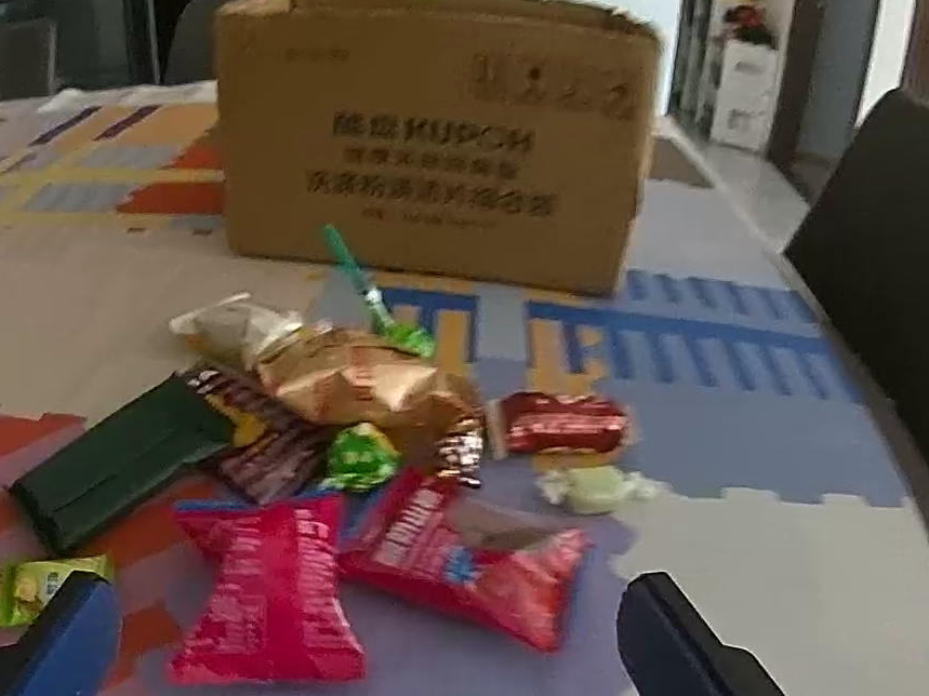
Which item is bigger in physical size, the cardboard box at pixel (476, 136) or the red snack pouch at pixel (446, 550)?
cardboard box
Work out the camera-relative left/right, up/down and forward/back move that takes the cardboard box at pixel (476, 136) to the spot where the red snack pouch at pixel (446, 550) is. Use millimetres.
left by 29, down by 178, back by 106
